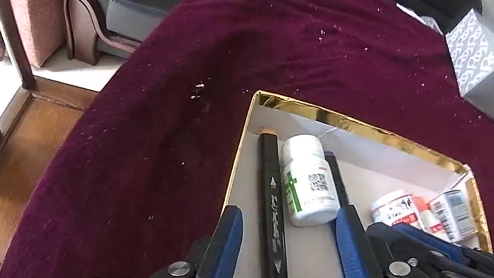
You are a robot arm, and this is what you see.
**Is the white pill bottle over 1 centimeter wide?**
yes

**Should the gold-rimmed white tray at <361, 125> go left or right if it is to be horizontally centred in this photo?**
left

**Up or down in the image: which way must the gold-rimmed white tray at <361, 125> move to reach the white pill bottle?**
down

